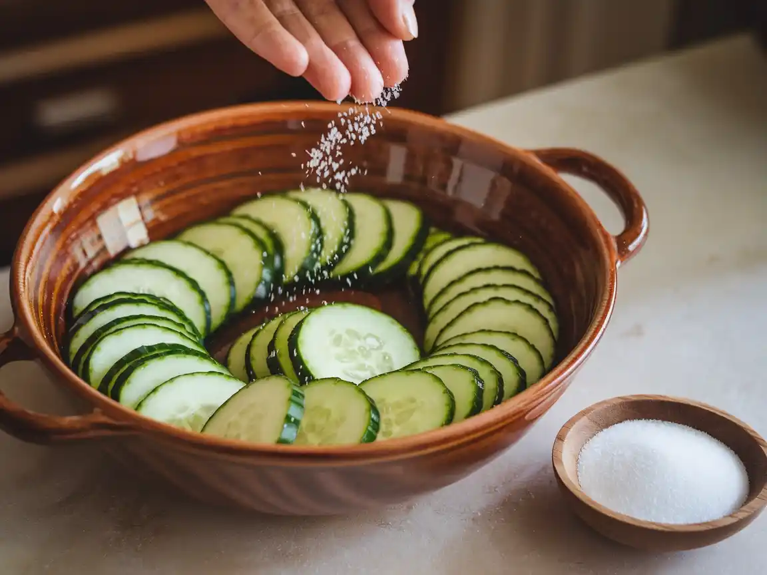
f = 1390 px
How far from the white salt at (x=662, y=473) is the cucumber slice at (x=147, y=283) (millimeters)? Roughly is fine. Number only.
253
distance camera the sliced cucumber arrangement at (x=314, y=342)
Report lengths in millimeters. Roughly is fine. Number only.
622
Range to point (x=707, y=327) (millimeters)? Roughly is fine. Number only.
705
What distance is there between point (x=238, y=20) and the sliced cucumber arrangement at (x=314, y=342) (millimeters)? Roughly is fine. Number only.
160
